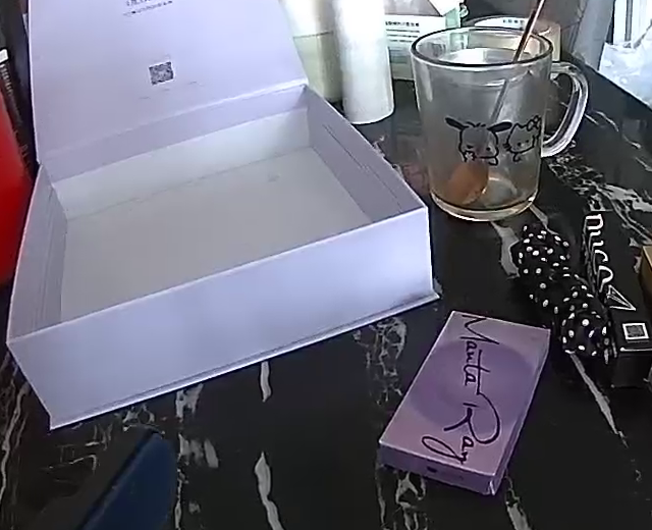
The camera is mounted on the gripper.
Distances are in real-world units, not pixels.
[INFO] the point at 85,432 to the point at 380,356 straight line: 159 millimeters
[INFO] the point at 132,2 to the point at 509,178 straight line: 364 millimeters
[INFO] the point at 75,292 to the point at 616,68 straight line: 1975 millimeters
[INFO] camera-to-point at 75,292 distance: 396 millimeters
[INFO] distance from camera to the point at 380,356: 314 millimeters
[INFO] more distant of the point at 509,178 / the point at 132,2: the point at 132,2
